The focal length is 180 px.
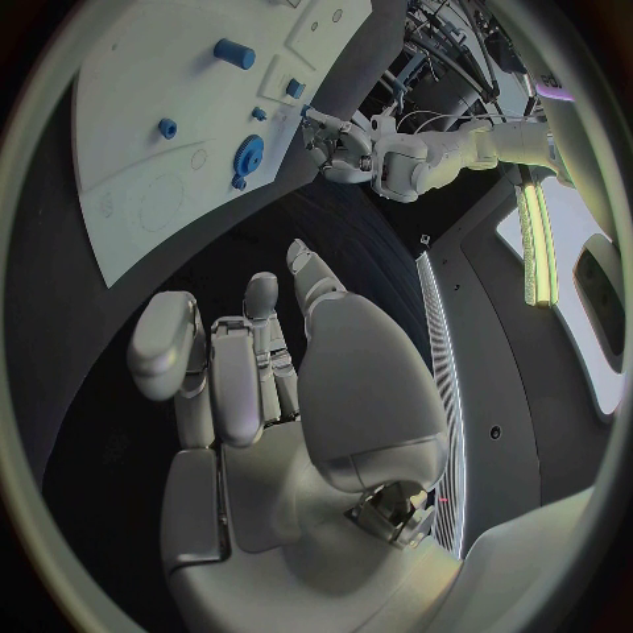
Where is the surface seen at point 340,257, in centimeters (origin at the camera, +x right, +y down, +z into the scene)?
(22.0, -35.1, 129.9)

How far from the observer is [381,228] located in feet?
7.263

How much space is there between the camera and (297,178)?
54.2 centimetres

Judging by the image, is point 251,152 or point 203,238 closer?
point 251,152

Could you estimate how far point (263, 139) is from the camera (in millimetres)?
239

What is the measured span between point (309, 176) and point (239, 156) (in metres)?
0.515

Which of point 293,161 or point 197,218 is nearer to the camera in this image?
point 197,218

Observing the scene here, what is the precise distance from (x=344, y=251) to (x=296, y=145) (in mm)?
1063

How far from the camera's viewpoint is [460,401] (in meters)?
1.068

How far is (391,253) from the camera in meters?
2.017

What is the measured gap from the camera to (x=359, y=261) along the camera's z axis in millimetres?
1446

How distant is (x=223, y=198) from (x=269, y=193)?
0.691 feet

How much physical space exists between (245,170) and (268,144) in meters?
0.073

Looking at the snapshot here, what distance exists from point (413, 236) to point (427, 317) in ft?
4.509

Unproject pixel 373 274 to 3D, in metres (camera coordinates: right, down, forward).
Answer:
(0.555, -0.293, 1.512)

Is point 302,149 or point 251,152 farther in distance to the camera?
point 302,149

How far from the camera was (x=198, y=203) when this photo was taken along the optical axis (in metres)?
0.210

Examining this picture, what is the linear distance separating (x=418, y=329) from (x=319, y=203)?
1.396 m

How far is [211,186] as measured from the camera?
0.213 meters

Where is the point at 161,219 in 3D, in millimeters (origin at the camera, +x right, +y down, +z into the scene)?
(-185, -95, 160)

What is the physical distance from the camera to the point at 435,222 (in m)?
2.347

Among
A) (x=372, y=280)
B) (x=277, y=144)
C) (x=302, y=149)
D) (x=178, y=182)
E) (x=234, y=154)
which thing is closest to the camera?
(x=178, y=182)

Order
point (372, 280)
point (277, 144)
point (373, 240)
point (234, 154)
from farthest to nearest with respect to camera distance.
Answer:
point (373, 240), point (372, 280), point (277, 144), point (234, 154)
